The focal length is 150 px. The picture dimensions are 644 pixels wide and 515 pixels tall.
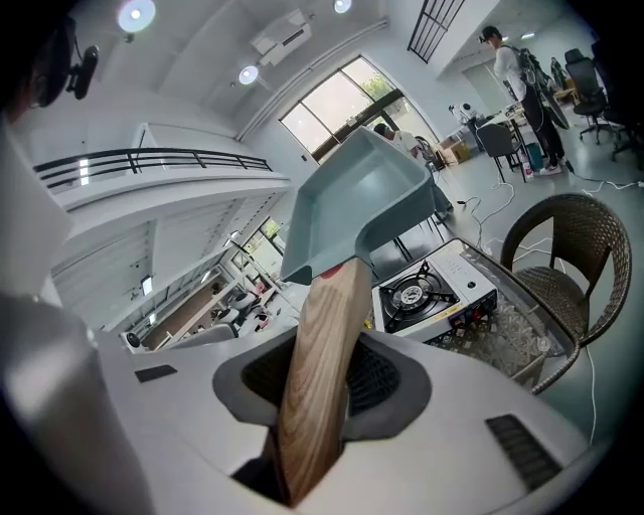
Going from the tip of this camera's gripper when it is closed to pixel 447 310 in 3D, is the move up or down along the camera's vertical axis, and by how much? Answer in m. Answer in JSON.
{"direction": "down", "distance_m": 0.092}

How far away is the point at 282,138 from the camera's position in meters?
4.128

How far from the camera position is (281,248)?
5828mm

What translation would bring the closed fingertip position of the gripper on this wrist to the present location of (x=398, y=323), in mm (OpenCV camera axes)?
(220, 148, 278)

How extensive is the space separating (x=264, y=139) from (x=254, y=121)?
2.258 feet

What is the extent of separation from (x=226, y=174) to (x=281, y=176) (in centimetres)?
212.4

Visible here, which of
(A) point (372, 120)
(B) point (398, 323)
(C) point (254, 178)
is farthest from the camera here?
(A) point (372, 120)

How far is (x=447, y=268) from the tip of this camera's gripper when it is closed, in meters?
0.496

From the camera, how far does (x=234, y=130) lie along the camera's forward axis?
147.55 inches

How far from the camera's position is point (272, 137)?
4.159 m

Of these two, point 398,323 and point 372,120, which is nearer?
point 398,323

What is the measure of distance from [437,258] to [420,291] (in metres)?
0.145

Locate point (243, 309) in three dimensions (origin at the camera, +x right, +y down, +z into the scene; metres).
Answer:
(-1.000, 0.703, 1.699)

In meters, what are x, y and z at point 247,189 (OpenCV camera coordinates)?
(-1.489, -1.225, 2.660)

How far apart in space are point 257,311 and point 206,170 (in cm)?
223.8

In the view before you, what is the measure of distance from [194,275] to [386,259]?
104.39 inches

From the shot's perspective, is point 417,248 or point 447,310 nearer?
point 447,310

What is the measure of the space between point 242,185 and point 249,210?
6.719 feet

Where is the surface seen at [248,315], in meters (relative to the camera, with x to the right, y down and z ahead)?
(-0.914, 0.759, 1.658)

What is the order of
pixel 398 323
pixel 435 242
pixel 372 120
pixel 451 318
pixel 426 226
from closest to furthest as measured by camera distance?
pixel 451 318
pixel 398 323
pixel 435 242
pixel 426 226
pixel 372 120

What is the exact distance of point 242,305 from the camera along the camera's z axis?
1712 mm

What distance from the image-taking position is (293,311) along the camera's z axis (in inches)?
88.51

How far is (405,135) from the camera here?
140.7 centimetres

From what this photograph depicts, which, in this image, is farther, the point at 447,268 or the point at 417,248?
the point at 417,248

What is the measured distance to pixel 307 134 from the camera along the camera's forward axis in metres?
4.064

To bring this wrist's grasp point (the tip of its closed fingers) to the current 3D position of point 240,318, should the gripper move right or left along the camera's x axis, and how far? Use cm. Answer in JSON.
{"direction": "left", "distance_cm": 95.0}

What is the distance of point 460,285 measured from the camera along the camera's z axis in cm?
32.6
